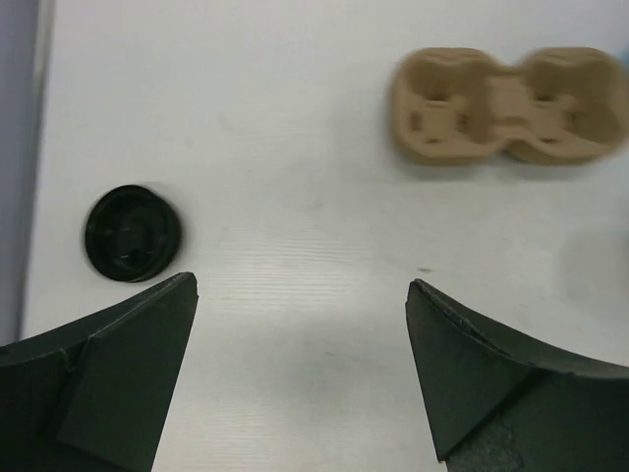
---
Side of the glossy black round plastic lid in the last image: left.
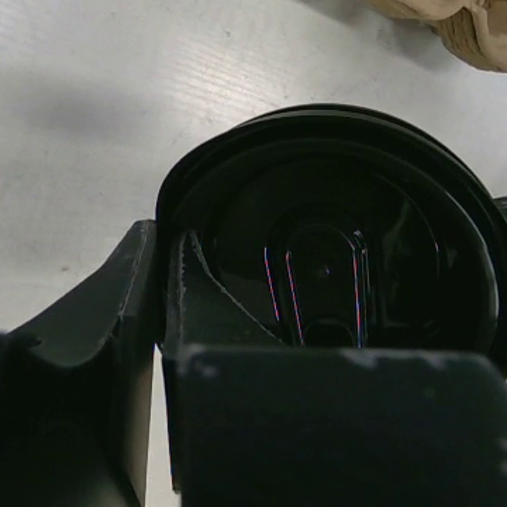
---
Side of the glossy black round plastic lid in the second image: right.
